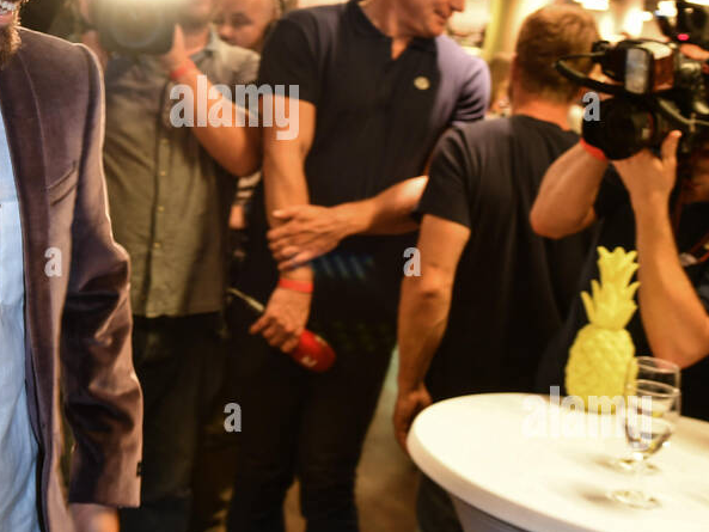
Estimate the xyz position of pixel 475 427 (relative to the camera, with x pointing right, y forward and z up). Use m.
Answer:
(0.22, 2.05, -0.30)

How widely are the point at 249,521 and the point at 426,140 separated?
1.00 meters

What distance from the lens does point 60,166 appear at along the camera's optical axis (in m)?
1.50

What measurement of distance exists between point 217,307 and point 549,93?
1004mm

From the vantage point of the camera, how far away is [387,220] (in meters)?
2.50

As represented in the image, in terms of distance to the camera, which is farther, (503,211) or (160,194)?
(503,211)

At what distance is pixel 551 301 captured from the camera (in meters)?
2.64

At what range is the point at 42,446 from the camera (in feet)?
4.98

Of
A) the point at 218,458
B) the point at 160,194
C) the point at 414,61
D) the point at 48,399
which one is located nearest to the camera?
the point at 48,399

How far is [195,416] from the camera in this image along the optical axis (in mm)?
2274

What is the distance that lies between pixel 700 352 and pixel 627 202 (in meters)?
0.37

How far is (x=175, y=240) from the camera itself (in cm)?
214

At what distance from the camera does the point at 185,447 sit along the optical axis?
2.27 m

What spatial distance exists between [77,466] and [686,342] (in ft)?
4.05

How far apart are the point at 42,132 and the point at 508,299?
145 cm

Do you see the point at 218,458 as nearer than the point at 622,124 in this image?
No

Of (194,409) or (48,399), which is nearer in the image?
(48,399)

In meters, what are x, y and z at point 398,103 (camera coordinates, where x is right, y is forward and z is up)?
(0.10, 2.49, 0.39)

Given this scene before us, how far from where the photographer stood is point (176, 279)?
2143mm

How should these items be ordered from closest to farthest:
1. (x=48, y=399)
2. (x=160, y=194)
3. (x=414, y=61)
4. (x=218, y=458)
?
1. (x=48, y=399)
2. (x=160, y=194)
3. (x=414, y=61)
4. (x=218, y=458)

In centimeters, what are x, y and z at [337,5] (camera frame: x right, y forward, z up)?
(-4, 249, 64)

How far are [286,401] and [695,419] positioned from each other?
89 cm

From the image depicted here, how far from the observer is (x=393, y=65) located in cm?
248
